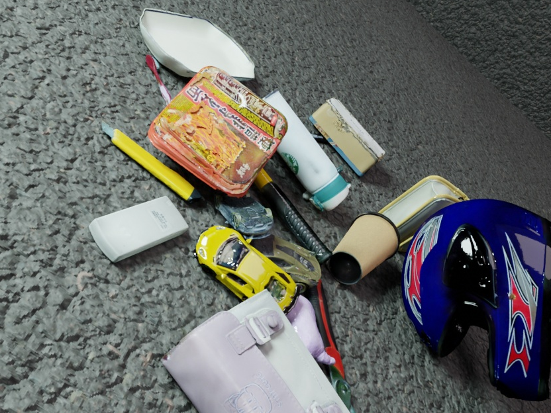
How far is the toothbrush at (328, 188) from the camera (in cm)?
114.2
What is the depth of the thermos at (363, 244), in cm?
101.8
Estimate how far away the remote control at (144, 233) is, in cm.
75.3
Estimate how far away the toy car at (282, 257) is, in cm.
87.7
